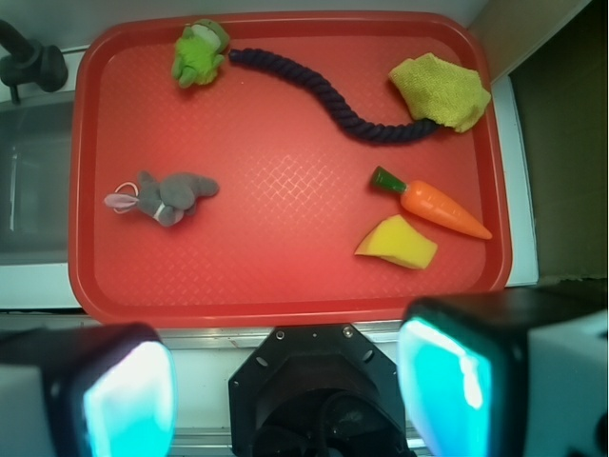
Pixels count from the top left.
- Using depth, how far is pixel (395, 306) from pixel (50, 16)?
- About 17.5 inches apart.
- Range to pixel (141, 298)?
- Maybe 11.8 inches.
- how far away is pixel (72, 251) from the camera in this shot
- About 11.6 inches.
